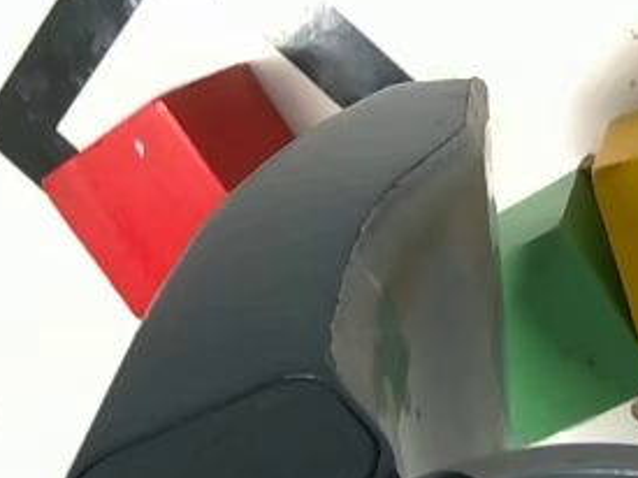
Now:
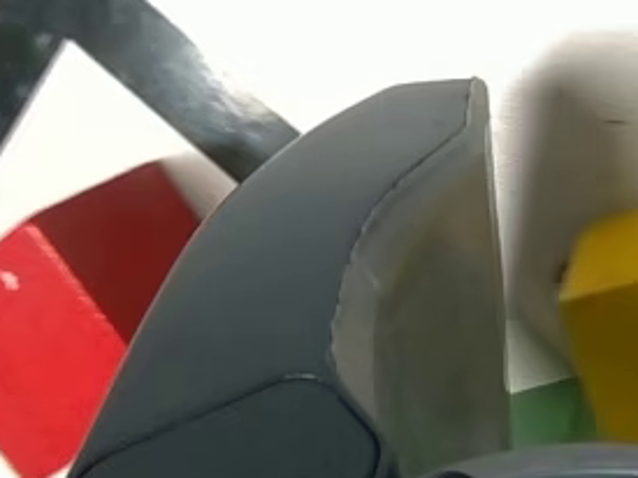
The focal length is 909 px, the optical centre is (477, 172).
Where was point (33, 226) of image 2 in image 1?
[161, 103]
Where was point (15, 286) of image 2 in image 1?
[143, 153]
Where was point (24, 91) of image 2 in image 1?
[134, 0]
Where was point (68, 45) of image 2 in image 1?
out of view
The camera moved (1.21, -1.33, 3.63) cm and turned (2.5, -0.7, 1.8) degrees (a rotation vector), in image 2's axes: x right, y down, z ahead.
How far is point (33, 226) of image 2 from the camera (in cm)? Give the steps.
Match in image 1: (161, 103)
Lens distortion: small
With the camera's turn undone = (161, 103) rotated by (-2.5, 0.7, -1.8) degrees = (173, 153)
Parallax in x = 173 - 33 = 140 px
Pixels from centre = 173 - 477 = -304 px
Depth = (focal length * move right - pixels from centre * move ahead) / parallax = (909 * 1.21 - (-304) * 3.63) / 140 = (1099.89 - (-1103.52)) / 140 = 2203.41 / 140 = 15.7 cm
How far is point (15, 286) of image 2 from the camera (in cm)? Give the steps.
Match in image 1: (143, 153)
Lens distortion: small
With the camera's turn undone = (143, 153) rotated by (-2.5, 0.7, -1.8) degrees = (156, 203)
Parallax in x = 156 - 15 = 141 px
Pixels from centre = 156 - 477 = -321 px
Depth = (focal length * move right - pixels from centre * move ahead) / parallax = (909 * 1.21 - (-321) * 3.63) / 141 = (1099.89 - (-1165.23)) / 141 = 2265.12 / 141 = 16.1 cm
